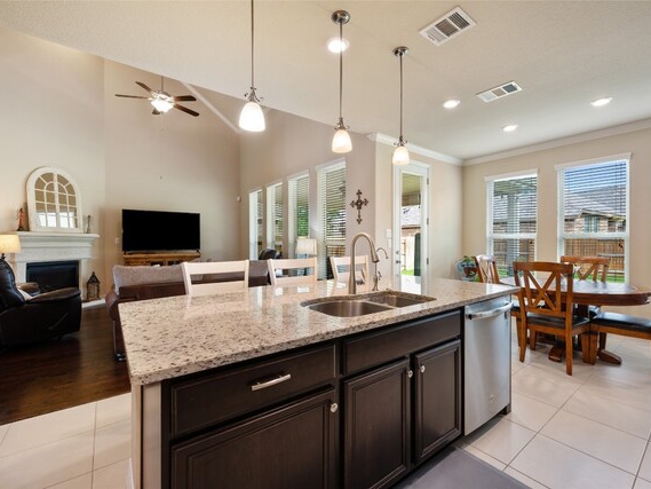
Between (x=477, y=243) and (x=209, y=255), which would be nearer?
(x=477, y=243)

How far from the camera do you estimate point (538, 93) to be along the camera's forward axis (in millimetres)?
3034

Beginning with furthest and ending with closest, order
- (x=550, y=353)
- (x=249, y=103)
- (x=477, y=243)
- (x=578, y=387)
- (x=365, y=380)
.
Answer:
(x=477, y=243), (x=550, y=353), (x=578, y=387), (x=249, y=103), (x=365, y=380)

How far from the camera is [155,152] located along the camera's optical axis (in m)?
7.47

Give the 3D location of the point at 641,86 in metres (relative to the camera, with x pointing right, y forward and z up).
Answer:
(3.04, 2.87, 1.52)

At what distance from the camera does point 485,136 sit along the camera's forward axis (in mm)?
4358

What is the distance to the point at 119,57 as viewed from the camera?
253 centimetres

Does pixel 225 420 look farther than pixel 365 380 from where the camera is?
No

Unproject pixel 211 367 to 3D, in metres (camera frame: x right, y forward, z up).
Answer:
(-0.34, 0.93, -0.37)

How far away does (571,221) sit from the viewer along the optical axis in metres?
4.38

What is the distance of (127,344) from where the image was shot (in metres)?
1.07

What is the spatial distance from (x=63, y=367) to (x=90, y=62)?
6447 mm

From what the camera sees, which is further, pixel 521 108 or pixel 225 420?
pixel 521 108

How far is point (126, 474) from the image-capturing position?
169 centimetres

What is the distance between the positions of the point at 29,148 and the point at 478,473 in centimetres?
801

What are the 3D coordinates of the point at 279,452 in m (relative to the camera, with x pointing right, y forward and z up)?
(-0.16, 1.11, -0.75)

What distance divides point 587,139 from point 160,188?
8.37m

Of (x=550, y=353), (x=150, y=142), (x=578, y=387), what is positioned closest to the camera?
(x=578, y=387)

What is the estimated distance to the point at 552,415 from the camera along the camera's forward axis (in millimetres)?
2186

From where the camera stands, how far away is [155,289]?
3.18m

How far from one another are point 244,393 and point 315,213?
15.5 feet

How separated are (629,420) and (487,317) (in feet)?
4.31

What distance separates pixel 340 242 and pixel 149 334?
4091 mm
